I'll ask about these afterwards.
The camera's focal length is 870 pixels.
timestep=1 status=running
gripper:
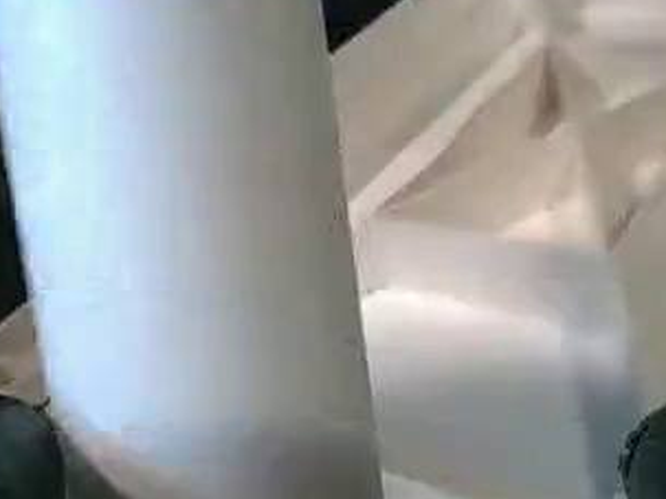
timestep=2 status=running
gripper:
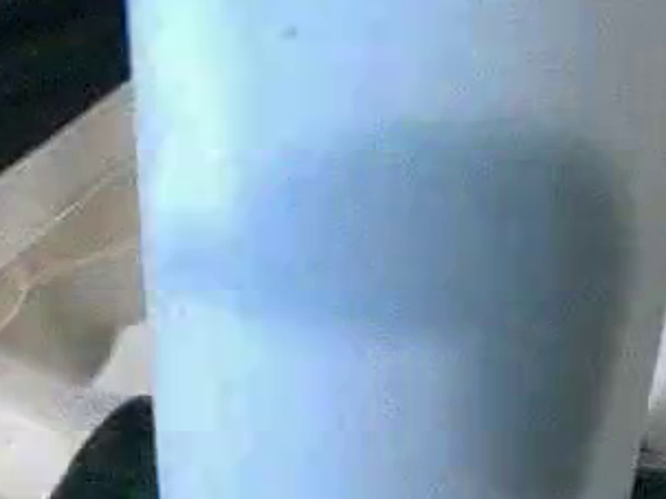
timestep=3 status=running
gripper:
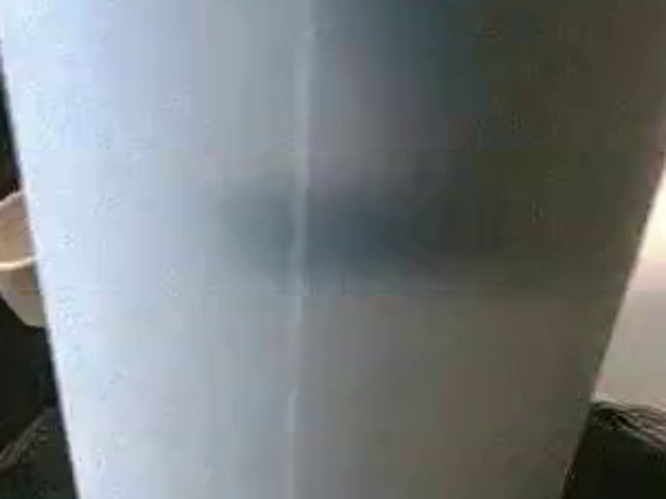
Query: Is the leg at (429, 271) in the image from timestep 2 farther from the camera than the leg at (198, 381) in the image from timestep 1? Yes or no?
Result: No
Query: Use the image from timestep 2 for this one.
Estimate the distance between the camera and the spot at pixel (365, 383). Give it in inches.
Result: About 2 inches
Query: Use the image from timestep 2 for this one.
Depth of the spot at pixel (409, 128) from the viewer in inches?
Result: About 2 inches
